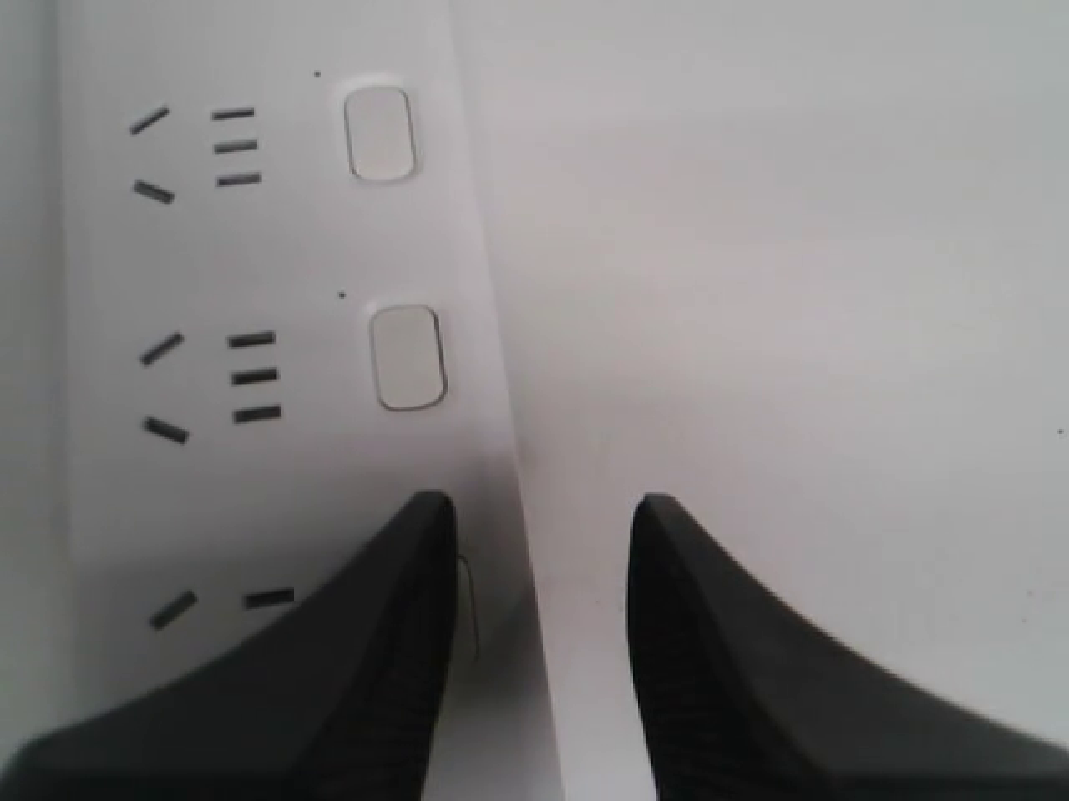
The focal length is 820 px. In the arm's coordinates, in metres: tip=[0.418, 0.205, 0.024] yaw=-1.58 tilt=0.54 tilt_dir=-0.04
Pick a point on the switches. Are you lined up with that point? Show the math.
Switches: at (468, 604)
Spot straight below the gripper: (538, 588)
Error right in the picture: about -0.011 m
Error up in the picture: about -0.002 m
Picture right, in the arm's axes = (cos(yaw), sin(yaw)) = (cos(-1.58), sin(-1.58)) = (-0.009, -1.000)
Picture up, in the arm's axes = (-sin(yaw), cos(yaw)) = (1.000, -0.009)
Move = error right * picture right + error up * picture up = -0.011 * (-0.009, -1.000) + (-0.002) * (1.000, -0.009) = (-0.002, 0.011) m
New position = tip + move = (0.418, 0.205) + (-0.002, 0.011) = (0.416, 0.216) m
Distance to move = sqrt((-0.002)^2 + 0.011^2) = 0.011 m
Lined up (within 0.02 m)? 0.011 < 0.02, so yes
